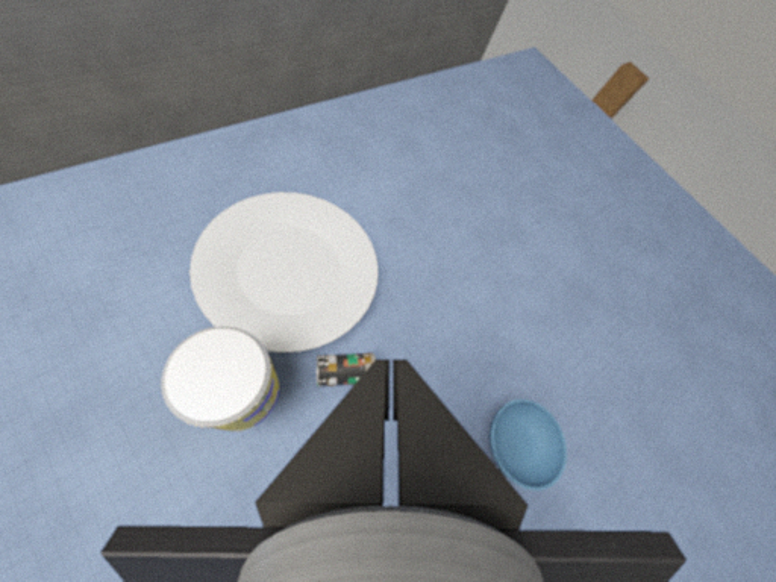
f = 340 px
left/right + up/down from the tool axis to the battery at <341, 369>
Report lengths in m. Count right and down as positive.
-0.051, 0.144
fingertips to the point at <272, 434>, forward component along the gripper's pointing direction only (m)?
0.117
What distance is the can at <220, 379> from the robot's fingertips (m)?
0.168
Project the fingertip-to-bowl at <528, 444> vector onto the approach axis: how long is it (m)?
0.148
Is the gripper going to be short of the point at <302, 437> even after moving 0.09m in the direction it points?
Yes.
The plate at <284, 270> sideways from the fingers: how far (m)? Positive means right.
-0.130
